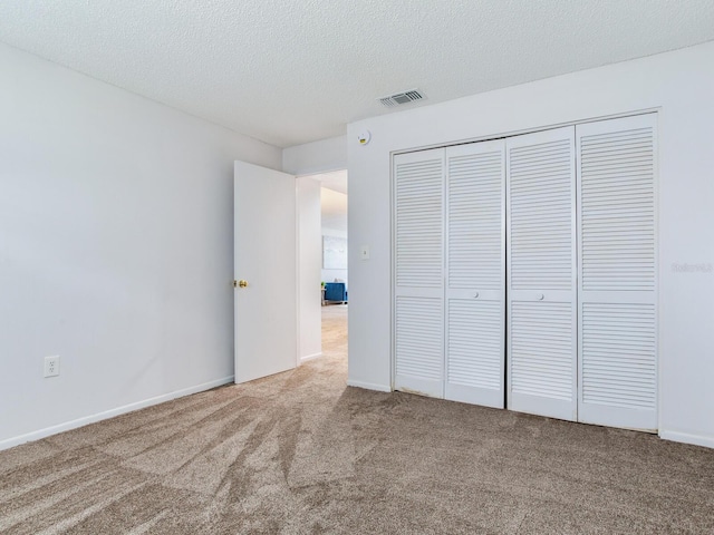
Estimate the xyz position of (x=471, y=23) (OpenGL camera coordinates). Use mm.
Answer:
(600, 1280, -2174)

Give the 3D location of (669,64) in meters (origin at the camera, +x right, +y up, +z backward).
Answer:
(1.85, 1.20, -2.45)

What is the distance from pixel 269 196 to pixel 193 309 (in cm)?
127

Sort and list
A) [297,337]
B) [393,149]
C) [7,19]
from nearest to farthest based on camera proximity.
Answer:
[7,19]
[393,149]
[297,337]

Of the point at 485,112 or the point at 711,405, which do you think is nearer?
the point at 711,405

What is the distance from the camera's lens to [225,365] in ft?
12.3

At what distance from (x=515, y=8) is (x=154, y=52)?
2.02m

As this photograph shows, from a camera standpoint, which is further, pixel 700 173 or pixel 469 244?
pixel 469 244

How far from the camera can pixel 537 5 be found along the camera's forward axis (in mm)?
2023

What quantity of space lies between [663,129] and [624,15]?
0.75m

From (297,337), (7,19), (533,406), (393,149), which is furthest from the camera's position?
(297,337)

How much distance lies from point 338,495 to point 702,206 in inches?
98.7

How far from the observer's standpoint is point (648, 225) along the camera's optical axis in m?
2.54

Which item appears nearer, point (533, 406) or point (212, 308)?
point (533, 406)

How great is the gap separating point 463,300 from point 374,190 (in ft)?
3.89

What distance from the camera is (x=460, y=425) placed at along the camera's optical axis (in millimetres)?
2674

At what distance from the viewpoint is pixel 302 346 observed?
4.56 m

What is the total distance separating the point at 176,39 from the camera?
2289 mm

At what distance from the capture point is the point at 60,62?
2.57m

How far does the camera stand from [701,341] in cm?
235

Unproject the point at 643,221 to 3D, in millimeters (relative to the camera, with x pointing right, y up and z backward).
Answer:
(1763, 285, -2551)

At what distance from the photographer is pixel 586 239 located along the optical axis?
2.71m

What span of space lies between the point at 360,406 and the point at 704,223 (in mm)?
2433
